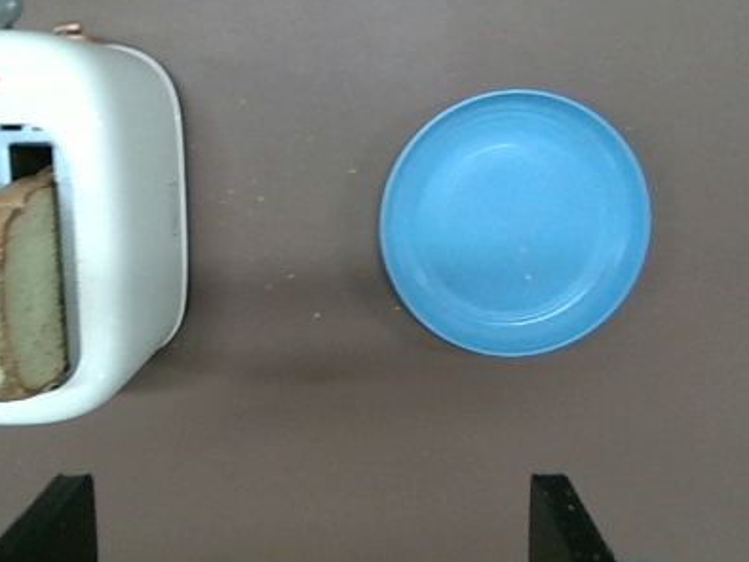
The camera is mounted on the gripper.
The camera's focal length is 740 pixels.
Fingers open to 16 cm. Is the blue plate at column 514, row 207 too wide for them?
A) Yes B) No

A

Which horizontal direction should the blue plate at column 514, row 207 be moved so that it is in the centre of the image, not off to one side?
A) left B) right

A

